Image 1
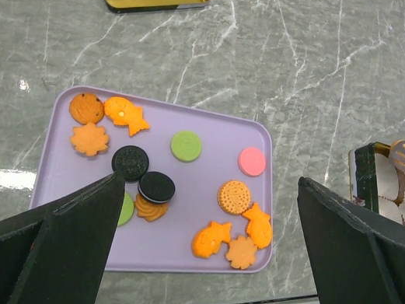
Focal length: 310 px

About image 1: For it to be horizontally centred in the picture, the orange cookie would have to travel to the right.
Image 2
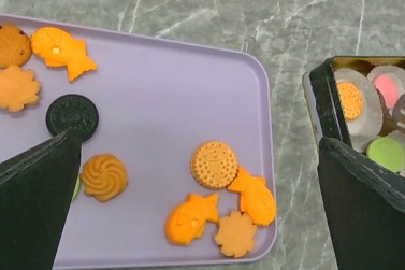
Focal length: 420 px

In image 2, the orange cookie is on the right.
